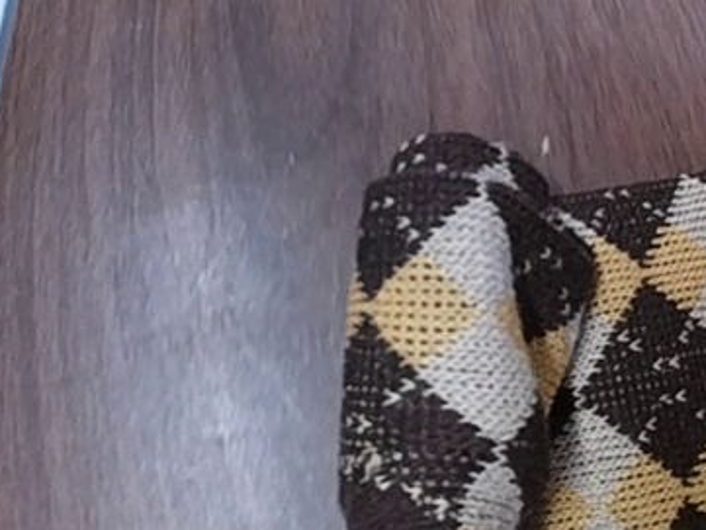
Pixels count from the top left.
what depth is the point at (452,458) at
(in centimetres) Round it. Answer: 8 cm
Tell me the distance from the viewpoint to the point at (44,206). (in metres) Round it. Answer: 0.14 m
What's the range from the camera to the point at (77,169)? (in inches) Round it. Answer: 6 in
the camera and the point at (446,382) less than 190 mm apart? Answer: Yes
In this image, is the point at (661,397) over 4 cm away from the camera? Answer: Yes
